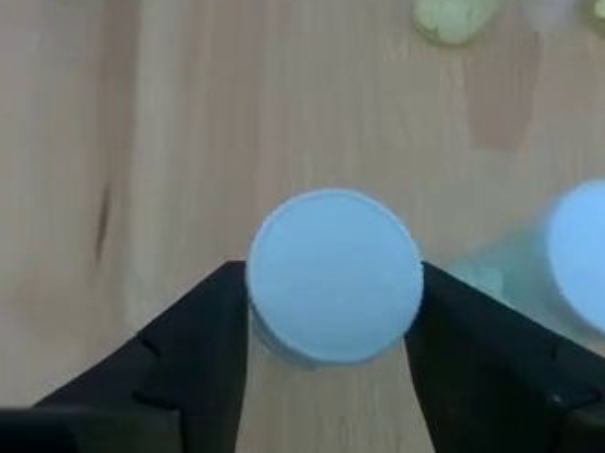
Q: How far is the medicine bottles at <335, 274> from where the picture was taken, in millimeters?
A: Estimated at 92 millimeters.
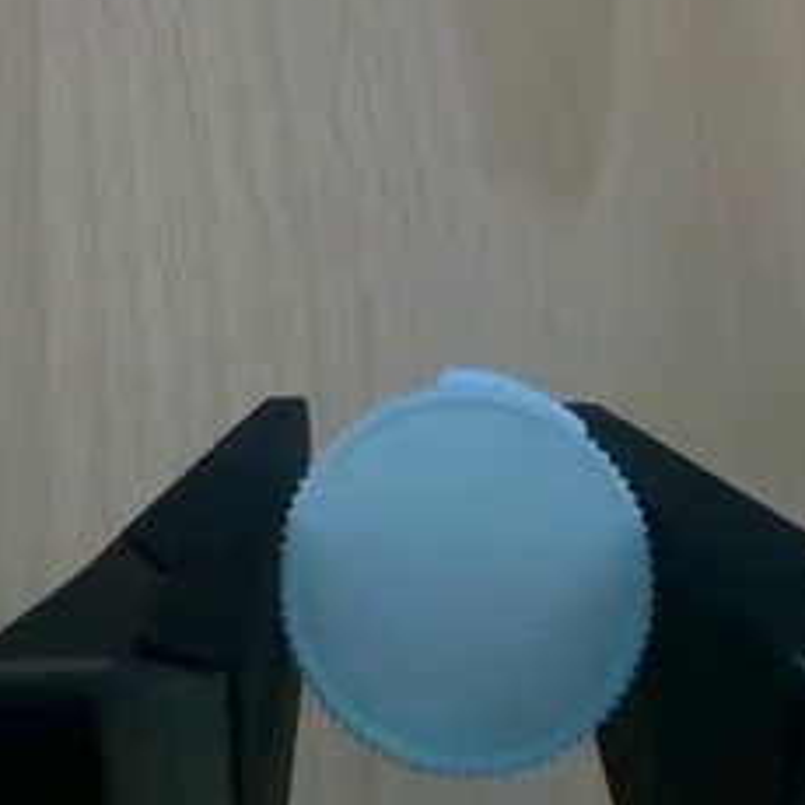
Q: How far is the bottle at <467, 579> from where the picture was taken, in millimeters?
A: Estimated at 79 millimeters.
